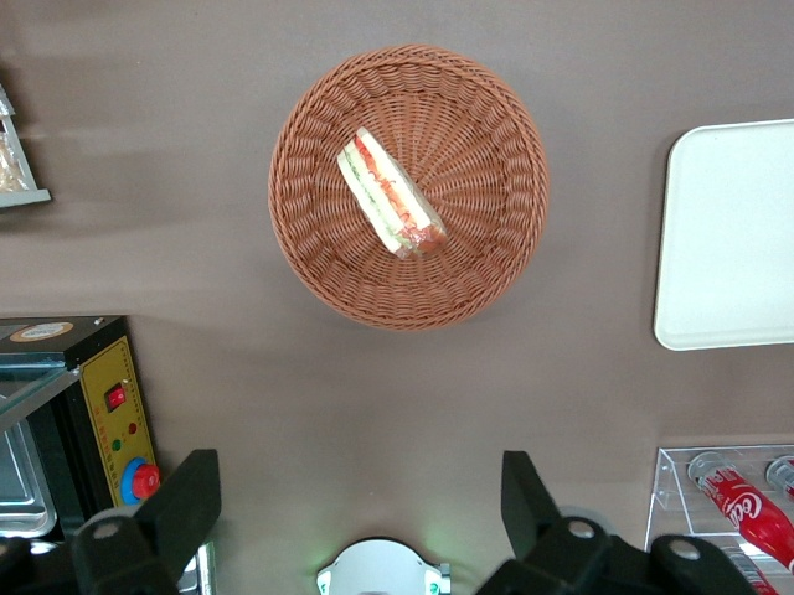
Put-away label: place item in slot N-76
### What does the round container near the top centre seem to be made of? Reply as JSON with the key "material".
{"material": "woven wicker"}

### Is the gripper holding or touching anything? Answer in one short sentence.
The gripper doesn't appear to be holding or touching anything.

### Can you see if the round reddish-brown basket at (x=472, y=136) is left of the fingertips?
No.

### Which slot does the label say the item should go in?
Slot N-76

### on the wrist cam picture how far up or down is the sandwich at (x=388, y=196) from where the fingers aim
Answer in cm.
A correction of 10.4 cm up.

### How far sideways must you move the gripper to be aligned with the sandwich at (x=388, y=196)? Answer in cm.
It's 0.3 cm to the right.

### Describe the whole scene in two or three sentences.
A wrapped sandwich lies in a round woven basket on a plain grey-brown surface, with a white tray to its right. A black appliance with a yellow control panel is at the lower left, and bottles with red labels sit in a clear container at the lower right. Dark gripper parts and a white rounded object show along the bottom edge.

